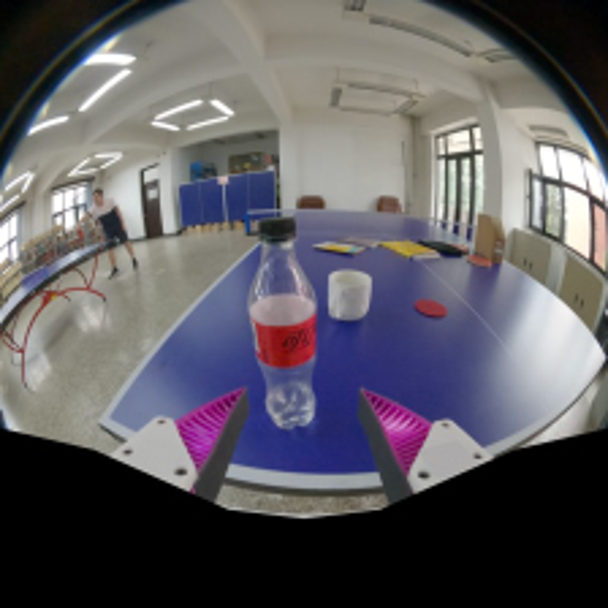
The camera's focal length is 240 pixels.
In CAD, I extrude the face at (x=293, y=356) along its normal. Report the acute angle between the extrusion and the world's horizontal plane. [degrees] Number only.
2
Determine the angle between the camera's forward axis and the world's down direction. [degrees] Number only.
63
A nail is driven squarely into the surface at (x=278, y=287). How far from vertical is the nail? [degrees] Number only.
69
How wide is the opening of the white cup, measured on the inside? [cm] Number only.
8.0
